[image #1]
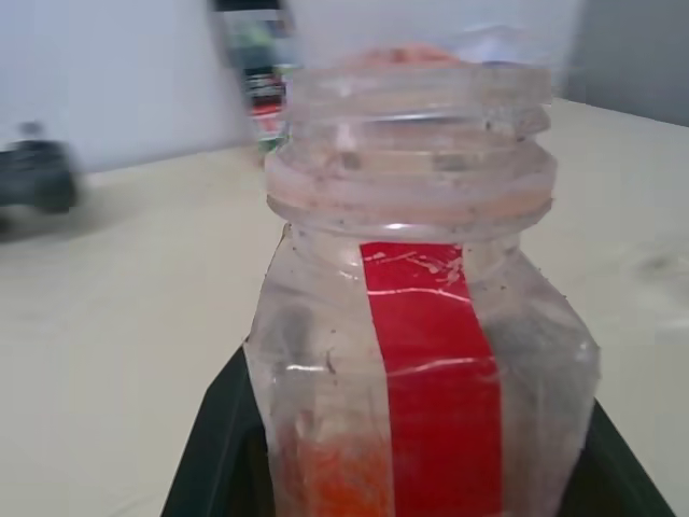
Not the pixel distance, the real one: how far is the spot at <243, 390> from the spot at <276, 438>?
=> approx. 0.4 inches
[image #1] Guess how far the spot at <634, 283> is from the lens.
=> approx. 10.8 inches
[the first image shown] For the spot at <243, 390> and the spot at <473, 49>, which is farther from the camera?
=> the spot at <473, 49>
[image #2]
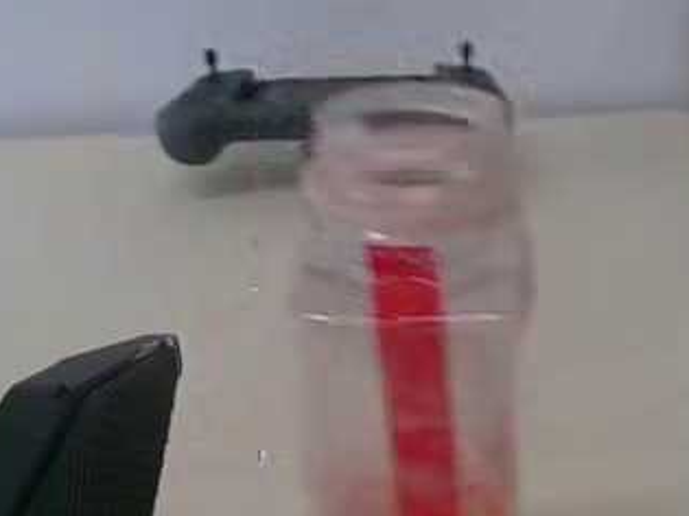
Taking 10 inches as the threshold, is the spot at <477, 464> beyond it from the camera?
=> no
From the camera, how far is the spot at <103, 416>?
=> approx. 3.2 inches
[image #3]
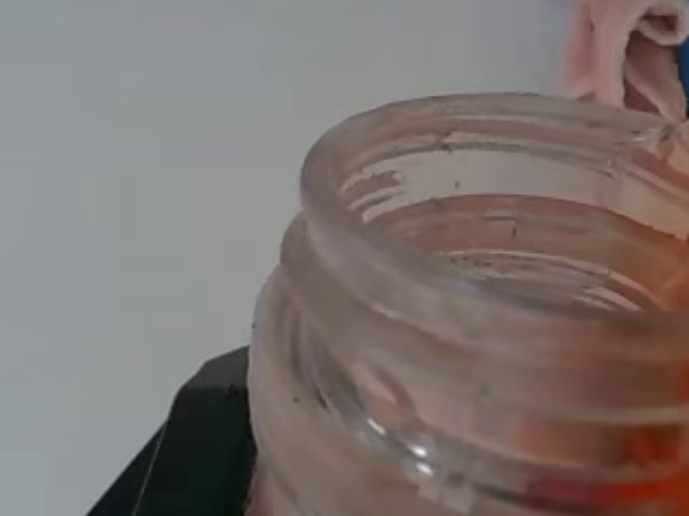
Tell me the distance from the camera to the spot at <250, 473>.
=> approx. 2.7 inches
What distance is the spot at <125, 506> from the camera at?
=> approx. 2.7 inches
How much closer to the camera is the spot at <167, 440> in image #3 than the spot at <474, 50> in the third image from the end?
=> 22.1 inches
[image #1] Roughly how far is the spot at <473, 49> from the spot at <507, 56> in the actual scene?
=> approx. 4.4 inches
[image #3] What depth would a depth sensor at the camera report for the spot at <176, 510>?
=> approx. 2.6 inches
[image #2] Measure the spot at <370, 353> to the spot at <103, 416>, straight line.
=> approx. 2.7 inches
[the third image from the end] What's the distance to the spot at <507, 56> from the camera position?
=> approx. 27.9 inches
